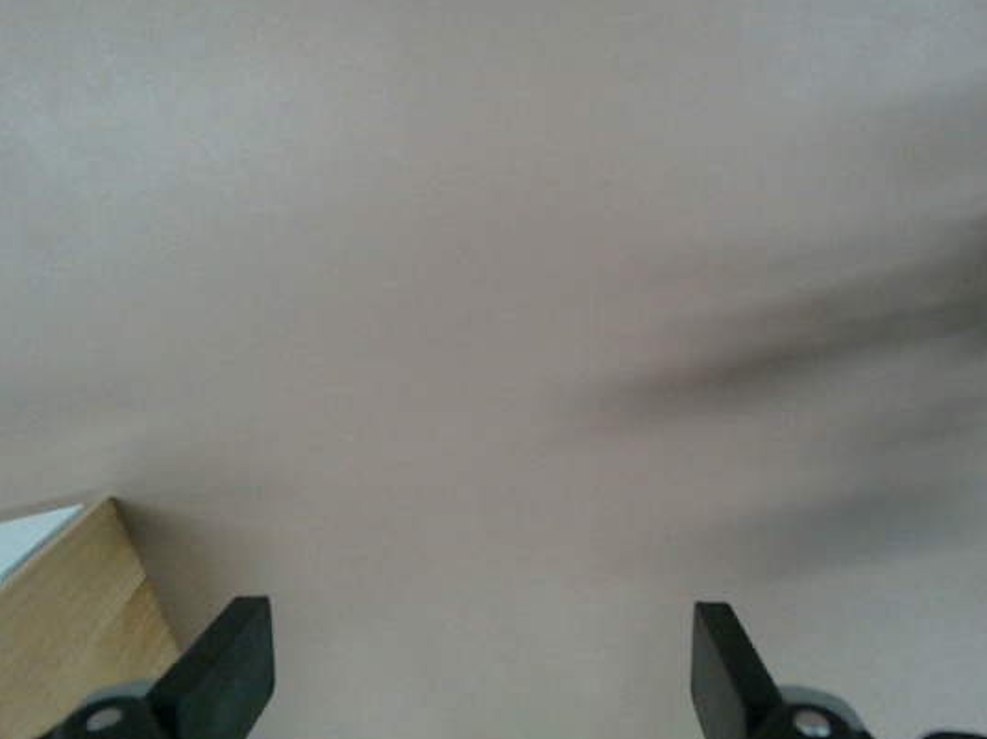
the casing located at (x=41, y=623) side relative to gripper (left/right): left
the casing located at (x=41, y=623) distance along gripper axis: 274 mm
